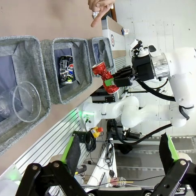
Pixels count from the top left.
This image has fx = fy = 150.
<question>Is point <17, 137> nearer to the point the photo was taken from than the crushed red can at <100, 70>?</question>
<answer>Yep</answer>
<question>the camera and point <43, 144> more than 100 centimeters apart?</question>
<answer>Nope</answer>
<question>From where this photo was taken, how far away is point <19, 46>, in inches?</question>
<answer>That's 14.2 inches.</answer>
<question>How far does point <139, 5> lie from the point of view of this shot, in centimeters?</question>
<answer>Point <139, 5> sits about 322.7 centimeters away.</answer>
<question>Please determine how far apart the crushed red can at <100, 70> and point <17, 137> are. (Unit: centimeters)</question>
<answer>~34.3 centimeters</answer>
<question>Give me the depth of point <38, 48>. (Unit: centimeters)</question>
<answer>It's roughly 35.9 centimeters from the lens.</answer>
